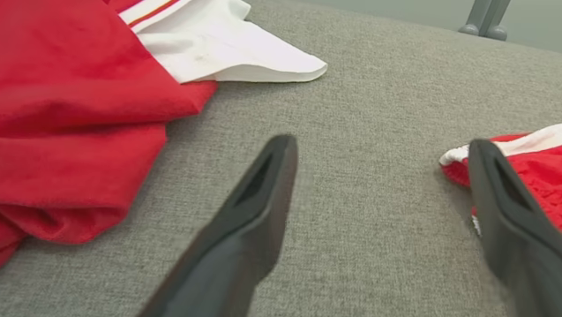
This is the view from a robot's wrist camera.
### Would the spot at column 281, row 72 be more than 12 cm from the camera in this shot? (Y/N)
Y

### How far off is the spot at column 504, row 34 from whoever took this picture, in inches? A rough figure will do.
27 in

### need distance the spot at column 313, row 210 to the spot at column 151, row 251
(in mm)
74 mm

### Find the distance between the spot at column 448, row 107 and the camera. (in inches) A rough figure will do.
11 in

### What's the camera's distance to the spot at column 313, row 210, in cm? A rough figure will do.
22 cm

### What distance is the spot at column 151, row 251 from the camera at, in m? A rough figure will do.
0.20 m

